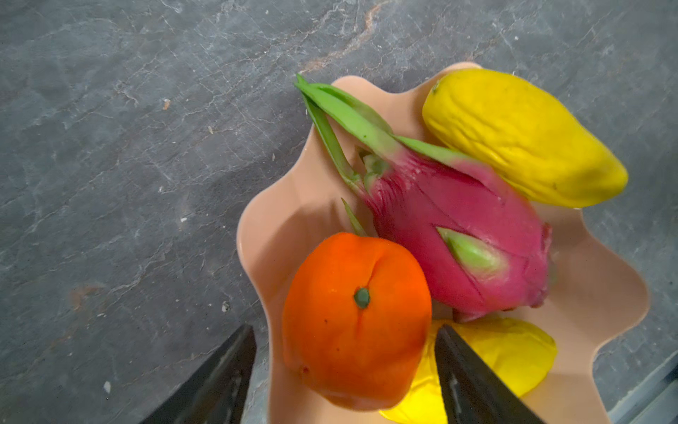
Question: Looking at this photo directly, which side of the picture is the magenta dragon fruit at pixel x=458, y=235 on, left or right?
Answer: right

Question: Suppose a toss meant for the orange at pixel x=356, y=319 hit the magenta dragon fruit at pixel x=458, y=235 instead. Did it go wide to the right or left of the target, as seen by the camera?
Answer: right

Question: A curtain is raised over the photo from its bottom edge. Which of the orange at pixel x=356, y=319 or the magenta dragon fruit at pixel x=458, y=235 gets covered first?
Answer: the orange

